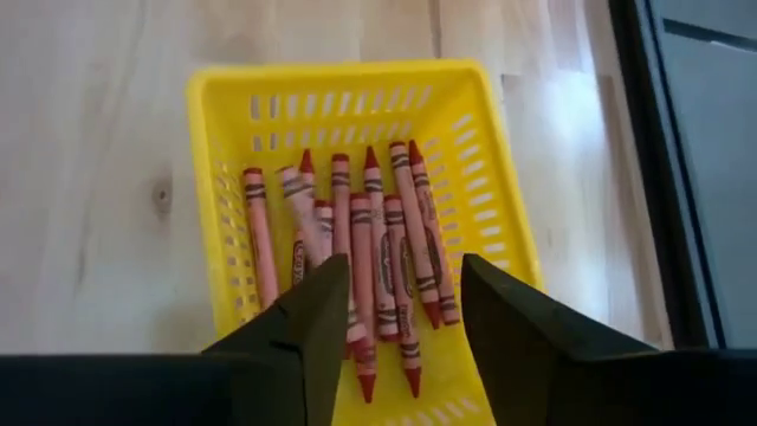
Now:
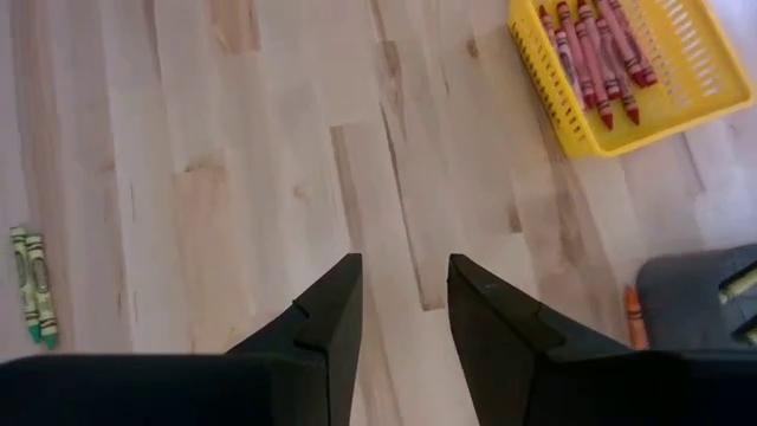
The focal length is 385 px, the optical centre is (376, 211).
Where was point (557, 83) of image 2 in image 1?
hidden
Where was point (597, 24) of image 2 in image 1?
[388, 205]
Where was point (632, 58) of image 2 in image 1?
[429, 277]
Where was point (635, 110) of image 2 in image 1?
[416, 371]
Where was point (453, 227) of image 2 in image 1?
out of view
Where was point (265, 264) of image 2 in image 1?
out of view
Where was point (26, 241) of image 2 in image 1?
out of view
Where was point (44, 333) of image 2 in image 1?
out of view
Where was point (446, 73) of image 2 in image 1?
[89, 238]
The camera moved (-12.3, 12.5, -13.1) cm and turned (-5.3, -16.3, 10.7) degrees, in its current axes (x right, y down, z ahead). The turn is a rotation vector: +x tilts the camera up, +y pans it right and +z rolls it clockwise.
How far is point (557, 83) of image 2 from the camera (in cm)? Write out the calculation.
In image 1: hidden, so can't triangulate
Estimated depth ≈ 26.5 cm
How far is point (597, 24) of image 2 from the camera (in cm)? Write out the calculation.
In image 1: (388, 205)
Lens distortion: small
Without the rotation = (388, 205) rotated by (5.3, 16.3, -10.7) degrees = (497, 155)
Parallax in y = 155 - 24 = 131 px
Pixels from centre = 155 - 211 = -56 px
Depth = (focal length · move down - pixels from centre · move ahead) / parallax = (385 · 12.5 - (-56) · (-13.1)) / 131 = (4812.5 - 733.6) / 131 = 4078.9 / 131 = 31.1 cm
